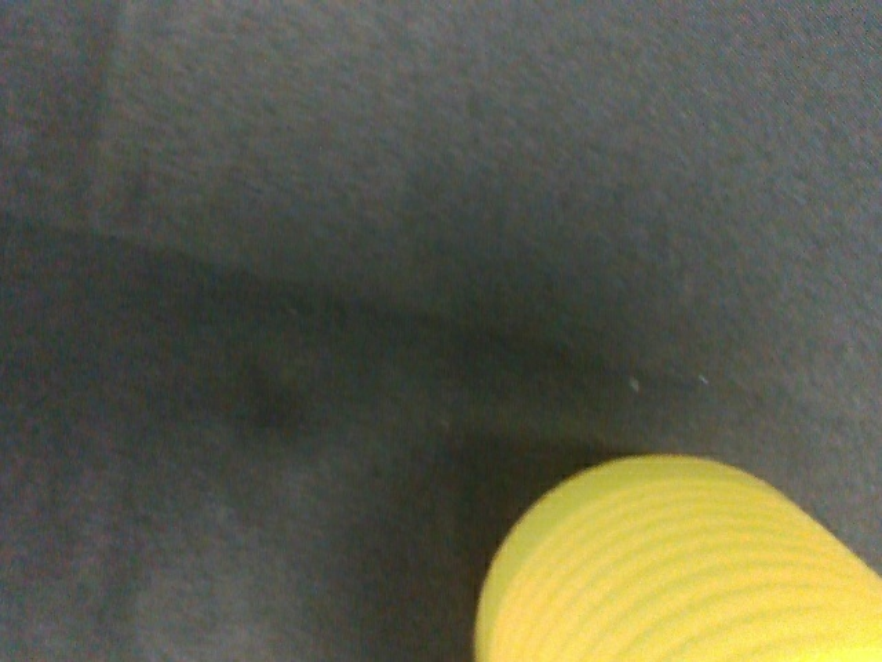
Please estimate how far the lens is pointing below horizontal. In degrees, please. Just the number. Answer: 89
